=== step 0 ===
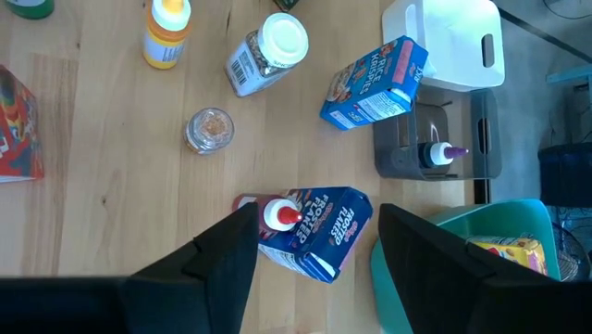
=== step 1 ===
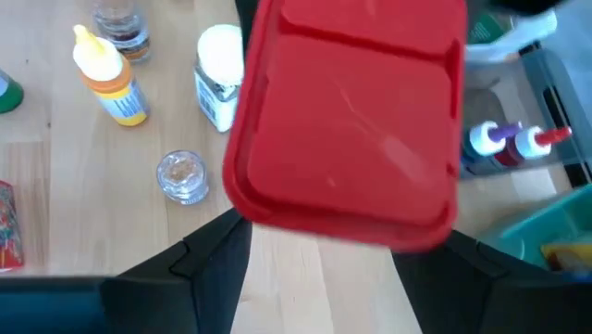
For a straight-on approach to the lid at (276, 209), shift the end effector 0.01 m to the left and 0.03 m up.
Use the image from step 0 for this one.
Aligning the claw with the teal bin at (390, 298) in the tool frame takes 0.11 m to the right and 0.24 m down.
